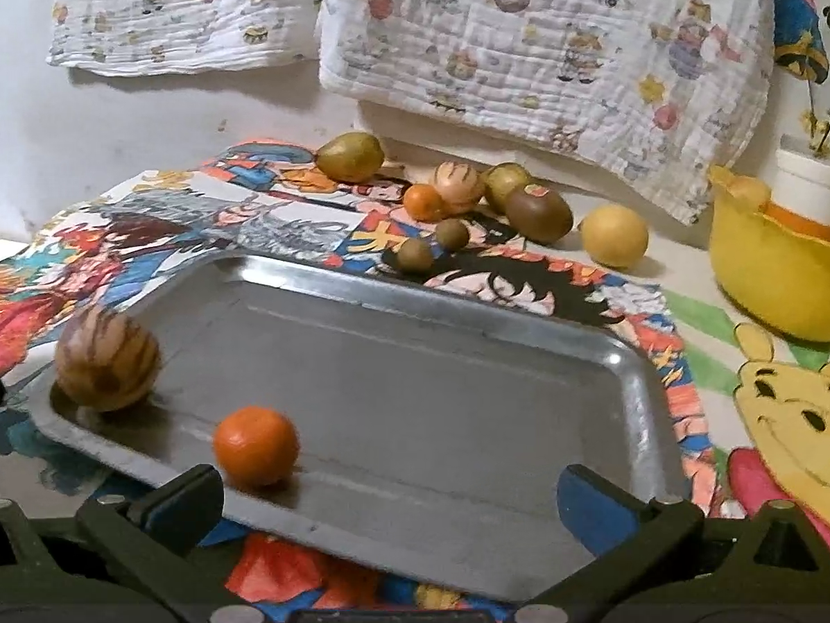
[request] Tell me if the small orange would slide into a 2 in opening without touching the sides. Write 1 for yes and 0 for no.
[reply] 1
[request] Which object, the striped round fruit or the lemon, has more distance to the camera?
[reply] the lemon
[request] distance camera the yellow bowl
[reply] 12.7 in
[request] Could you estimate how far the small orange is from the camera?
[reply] 7.5 in
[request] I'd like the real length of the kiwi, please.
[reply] 2.5 in
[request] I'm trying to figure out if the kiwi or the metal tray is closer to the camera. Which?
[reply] the metal tray
